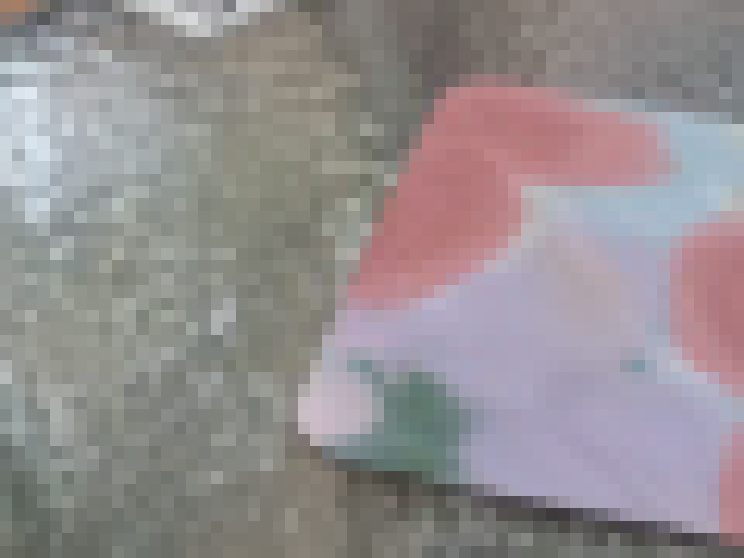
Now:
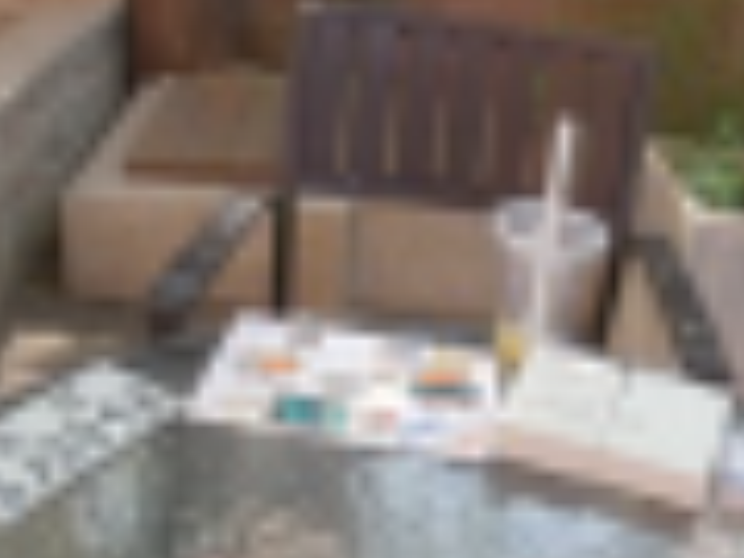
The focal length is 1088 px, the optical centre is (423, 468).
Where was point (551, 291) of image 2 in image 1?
out of view
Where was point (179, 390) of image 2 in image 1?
out of view
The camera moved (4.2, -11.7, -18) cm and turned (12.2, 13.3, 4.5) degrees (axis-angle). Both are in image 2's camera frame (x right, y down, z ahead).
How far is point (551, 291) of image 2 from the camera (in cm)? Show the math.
Match in image 1: out of view, so can't triangulate
Depth by eye ≈ 80.4 cm
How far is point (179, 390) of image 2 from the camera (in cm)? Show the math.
Match in image 1: out of view, so can't triangulate
Depth by eye ≈ 76.7 cm
